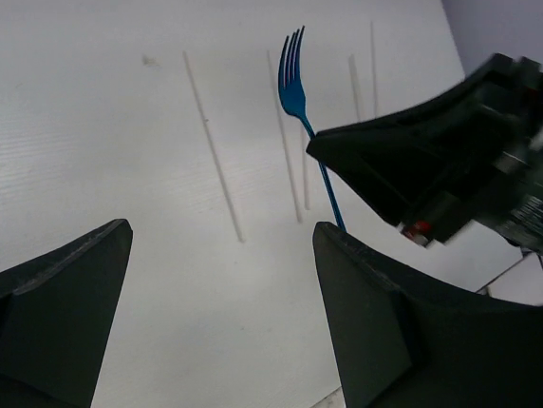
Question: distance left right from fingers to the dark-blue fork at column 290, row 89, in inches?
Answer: 1.6 inches right.

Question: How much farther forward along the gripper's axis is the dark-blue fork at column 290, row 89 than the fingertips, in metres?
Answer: 0.123 metres.

